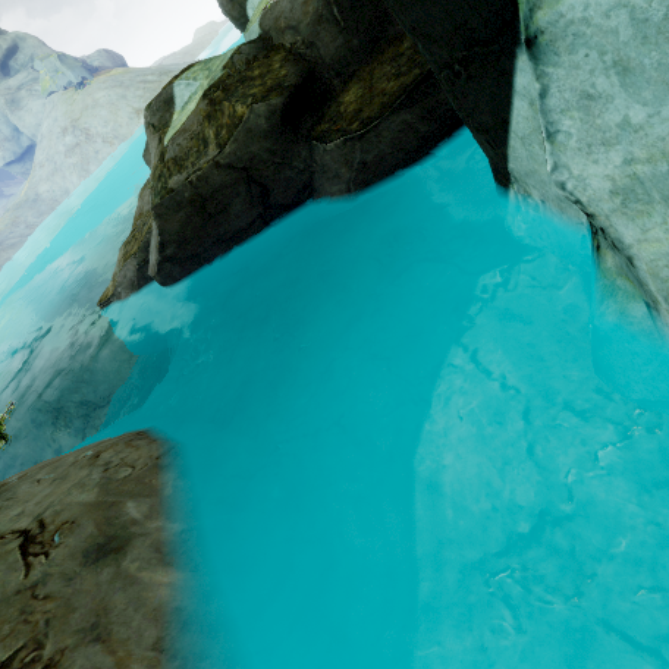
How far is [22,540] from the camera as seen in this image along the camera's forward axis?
3569 mm

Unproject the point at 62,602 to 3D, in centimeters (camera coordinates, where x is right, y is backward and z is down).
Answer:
(-182, -319, 176)

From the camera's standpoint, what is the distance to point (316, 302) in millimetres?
5319

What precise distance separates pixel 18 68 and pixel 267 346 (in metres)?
67.7

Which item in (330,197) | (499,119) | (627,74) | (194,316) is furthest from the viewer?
(194,316)

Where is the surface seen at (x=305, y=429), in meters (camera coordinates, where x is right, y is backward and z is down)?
(-0.27, -4.21, 0.80)

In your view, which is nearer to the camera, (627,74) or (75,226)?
(627,74)

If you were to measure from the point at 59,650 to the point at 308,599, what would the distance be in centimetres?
156

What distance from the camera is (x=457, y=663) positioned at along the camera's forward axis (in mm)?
2800

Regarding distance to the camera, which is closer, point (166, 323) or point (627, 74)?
point (627, 74)

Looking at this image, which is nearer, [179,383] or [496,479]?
[496,479]

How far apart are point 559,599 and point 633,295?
1708 millimetres

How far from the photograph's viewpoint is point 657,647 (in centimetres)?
260

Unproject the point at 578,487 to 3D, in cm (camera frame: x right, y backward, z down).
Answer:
(143, -307, 88)

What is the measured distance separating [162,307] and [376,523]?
6077 millimetres

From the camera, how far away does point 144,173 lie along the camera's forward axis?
3642cm

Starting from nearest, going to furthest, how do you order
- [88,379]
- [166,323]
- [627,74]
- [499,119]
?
1. [627,74]
2. [499,119]
3. [166,323]
4. [88,379]

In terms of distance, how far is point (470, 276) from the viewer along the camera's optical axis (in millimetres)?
4157

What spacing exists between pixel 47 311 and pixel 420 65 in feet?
106

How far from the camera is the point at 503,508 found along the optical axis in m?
3.25

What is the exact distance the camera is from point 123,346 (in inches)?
1044

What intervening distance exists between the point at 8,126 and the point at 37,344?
4045 centimetres

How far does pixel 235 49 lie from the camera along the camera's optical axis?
20.5 ft
